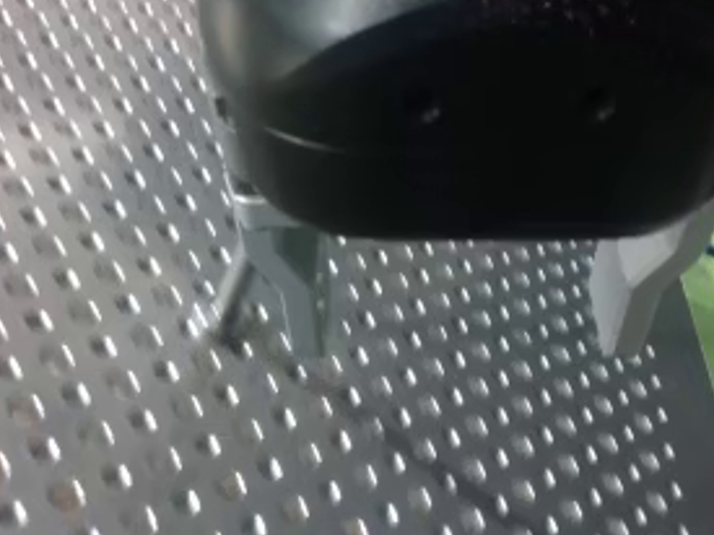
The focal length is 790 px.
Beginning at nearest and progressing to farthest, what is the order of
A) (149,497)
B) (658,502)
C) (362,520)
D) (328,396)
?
(149,497) < (362,520) < (328,396) < (658,502)

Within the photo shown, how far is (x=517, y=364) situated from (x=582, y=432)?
0.038 m

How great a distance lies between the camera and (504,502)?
0.888 feet

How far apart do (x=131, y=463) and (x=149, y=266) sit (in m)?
0.079

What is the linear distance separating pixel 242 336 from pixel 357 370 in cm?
4.3

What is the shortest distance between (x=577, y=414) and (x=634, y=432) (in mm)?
29

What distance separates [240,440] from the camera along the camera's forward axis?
0.247 metres

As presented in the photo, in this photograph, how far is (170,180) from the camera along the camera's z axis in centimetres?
31.8

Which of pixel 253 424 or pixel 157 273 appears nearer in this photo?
pixel 253 424

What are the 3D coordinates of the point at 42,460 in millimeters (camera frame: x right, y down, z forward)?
(-85, 53, 219)

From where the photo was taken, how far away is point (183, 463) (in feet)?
0.767

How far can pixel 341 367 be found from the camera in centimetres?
28.5

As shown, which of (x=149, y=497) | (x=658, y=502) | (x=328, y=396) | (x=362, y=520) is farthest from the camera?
(x=658, y=502)

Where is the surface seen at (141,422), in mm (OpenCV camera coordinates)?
(-64, 46, 239)

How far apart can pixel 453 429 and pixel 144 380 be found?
0.361 feet

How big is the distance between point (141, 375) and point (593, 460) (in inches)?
6.84

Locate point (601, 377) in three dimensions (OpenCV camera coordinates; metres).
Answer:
(0.108, 0.049, 0.342)

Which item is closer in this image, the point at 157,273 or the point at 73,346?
the point at 73,346

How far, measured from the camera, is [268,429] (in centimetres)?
25.4

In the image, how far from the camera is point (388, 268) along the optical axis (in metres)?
0.334

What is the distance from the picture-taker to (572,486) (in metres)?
0.289

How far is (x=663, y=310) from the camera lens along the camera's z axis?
40.2 cm

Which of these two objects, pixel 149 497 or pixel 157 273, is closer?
pixel 149 497
